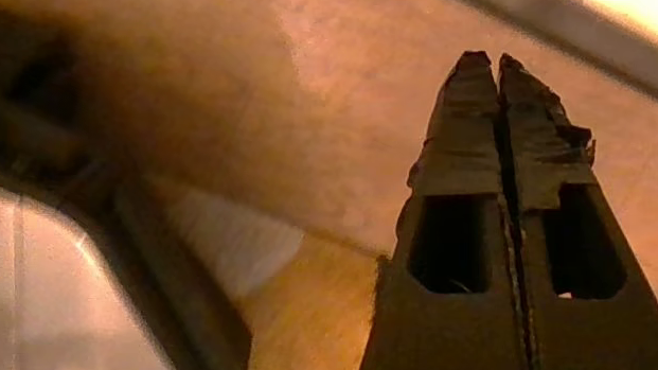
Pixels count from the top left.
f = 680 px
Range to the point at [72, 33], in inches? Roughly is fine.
About 21 in from the camera.

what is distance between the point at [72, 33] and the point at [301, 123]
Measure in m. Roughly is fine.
Straight line: 0.18 m.

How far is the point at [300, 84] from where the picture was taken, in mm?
The point at [300, 84] sits about 536 mm away.

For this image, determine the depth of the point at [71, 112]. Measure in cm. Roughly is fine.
Roughly 55 cm.

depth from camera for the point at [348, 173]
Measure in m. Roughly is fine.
That's 0.56 m.

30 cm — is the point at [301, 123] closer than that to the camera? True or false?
false

